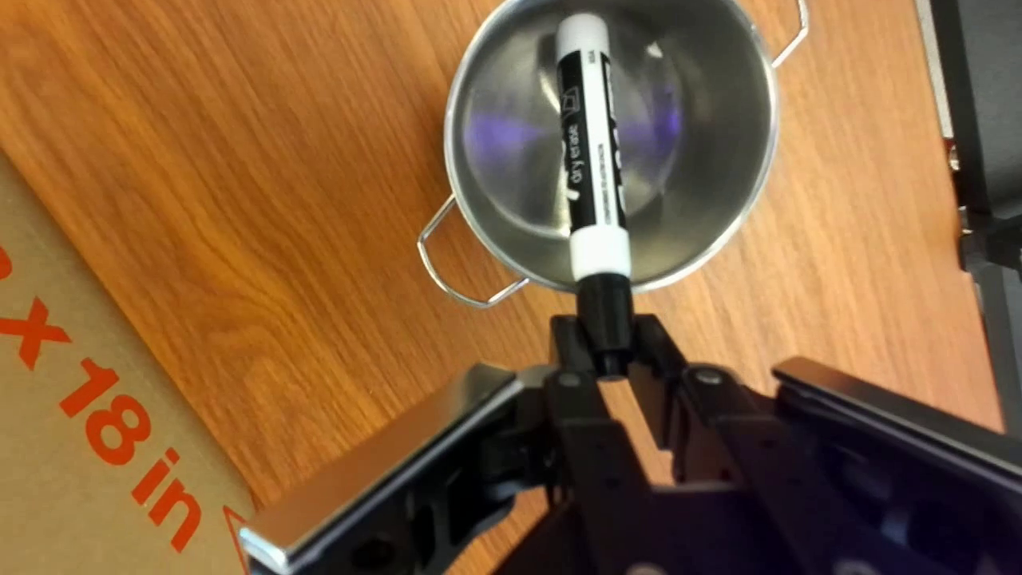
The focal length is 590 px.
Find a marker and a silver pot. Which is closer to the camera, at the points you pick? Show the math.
Marker: at (597, 240), depth: about 16.9 cm
Silver pot: at (693, 65), depth: about 20.2 cm
Depths: 16.9 < 20.2
Answer: marker
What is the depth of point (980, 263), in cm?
25.7
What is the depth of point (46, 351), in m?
0.216
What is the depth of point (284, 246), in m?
0.244
